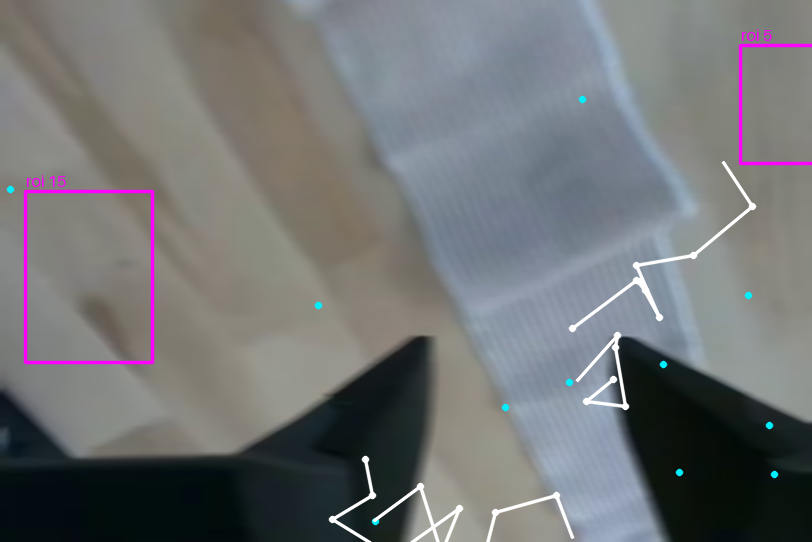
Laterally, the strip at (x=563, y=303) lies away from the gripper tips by 0.020m right.
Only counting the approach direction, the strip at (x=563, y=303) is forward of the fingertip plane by 0.066m.
